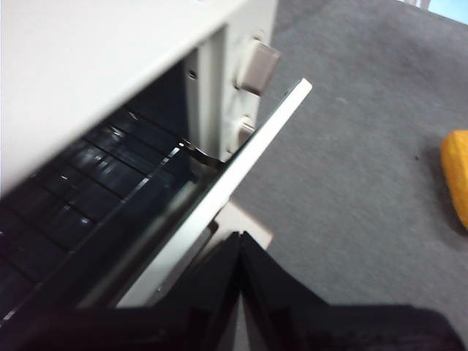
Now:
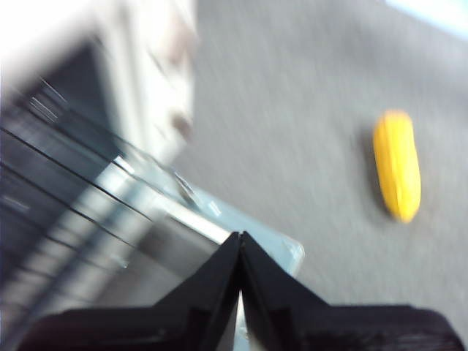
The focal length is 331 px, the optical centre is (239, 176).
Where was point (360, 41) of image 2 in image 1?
[417, 57]
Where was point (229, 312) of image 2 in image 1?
on the gripper
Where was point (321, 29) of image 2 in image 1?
[376, 47]
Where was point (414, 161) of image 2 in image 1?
out of view
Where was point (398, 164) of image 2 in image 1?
out of view
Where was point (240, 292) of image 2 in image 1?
on the gripper
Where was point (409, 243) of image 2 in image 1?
out of view
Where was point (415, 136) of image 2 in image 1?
out of view
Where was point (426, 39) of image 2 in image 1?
out of view
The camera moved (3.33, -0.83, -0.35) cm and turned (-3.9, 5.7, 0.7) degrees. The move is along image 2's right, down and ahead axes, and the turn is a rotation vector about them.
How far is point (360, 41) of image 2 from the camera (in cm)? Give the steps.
Same point in image 1: (417, 57)
Lens distortion: small
Without the rotation = (417, 57) rotated by (3.9, -5.7, -0.7) degrees = (379, 35)
Disparity in x = 379 − 360 = 19 px
Pixels from centre = 379 − 239 = 140 px
Depth = (focal length × move right − pixels from centre × move ahead) ÷ disparity = (331 × 3.33 − 140 × (-0.35)) ÷ 19 = (1102.23 − (-49)) ÷ 19 = 1151.23 ÷ 19 = 60.6 cm
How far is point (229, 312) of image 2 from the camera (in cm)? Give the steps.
Same point in image 1: it moves with the camera, so can't triangulate
Depth ≈ 9.7 cm
